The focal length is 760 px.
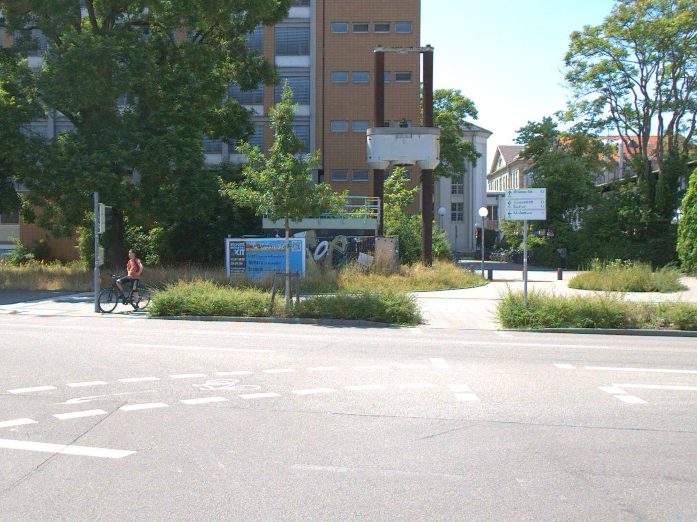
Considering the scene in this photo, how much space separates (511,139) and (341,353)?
47.1m

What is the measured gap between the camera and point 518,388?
32.1 feet

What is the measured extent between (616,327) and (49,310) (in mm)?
16679

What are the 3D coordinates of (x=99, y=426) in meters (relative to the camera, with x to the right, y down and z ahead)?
(-2.39, 1.51, 7.18)

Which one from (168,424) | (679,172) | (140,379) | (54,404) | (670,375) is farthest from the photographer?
(679,172)

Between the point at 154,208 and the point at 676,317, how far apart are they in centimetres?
2120

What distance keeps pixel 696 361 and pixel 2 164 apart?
89.8 ft

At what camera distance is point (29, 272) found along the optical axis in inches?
1497

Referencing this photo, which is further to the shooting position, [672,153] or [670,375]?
[672,153]

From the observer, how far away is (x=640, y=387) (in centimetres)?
995

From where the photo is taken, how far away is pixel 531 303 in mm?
19410

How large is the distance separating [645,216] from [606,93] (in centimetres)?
929

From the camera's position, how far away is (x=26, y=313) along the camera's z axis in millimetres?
23015

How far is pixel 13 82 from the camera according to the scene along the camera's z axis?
2997 centimetres

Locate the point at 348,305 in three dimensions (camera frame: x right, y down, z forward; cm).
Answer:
(0, 113, 2007)

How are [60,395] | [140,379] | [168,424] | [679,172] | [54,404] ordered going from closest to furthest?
[168,424]
[54,404]
[60,395]
[140,379]
[679,172]

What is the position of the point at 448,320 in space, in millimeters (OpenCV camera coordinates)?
(2669, 1520, 20389)

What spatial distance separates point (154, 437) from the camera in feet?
22.3

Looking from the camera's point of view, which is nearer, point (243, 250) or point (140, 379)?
point (140, 379)

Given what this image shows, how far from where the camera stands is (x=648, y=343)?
16.0 m

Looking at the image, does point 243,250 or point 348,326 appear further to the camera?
point 243,250

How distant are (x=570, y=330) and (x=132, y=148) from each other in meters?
20.9

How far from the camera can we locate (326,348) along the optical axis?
14.4 m
